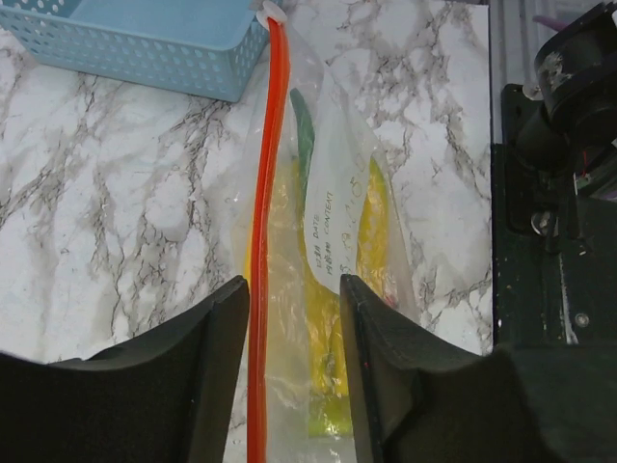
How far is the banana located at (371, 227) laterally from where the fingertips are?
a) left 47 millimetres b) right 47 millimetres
b)
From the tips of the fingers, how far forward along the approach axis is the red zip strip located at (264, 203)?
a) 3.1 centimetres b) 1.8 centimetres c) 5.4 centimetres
a)
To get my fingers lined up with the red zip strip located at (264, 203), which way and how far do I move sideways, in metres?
Left 0.012 metres
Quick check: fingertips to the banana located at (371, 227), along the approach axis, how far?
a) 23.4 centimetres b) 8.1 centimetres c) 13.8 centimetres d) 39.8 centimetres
b)
